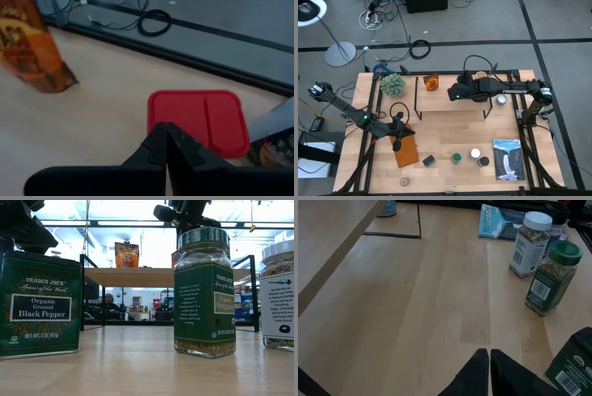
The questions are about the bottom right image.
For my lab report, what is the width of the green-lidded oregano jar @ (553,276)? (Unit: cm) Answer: The span of the green-lidded oregano jar @ (553,276) from edge to edge is 5.2 cm.
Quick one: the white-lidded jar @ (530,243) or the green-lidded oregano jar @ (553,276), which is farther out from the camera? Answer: Depth comparison of the green-lidded oregano jar @ (553,276) and the white-lidded jar @ (530,243): the farther is the white-lidded jar.
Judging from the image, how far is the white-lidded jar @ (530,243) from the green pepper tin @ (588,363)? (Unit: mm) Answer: The real-world distance between the white-lidded jar @ (530,243) and the green pepper tin @ (588,363) is approximately 229 mm.
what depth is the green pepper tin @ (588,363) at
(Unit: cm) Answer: Looking through the camera, the green pepper tin @ (588,363) is about 21.1 cm away.
